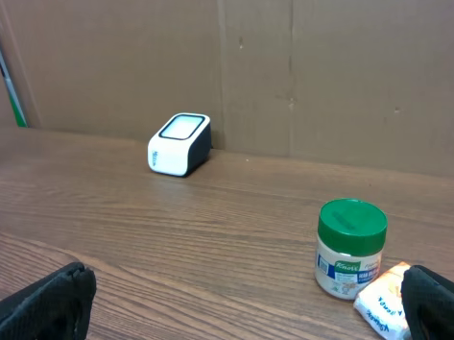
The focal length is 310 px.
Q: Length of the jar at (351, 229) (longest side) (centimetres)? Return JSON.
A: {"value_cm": 9.9}
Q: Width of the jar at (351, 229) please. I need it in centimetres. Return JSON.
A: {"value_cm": 5.9}
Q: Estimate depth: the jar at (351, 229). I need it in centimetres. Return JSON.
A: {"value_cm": 29.1}
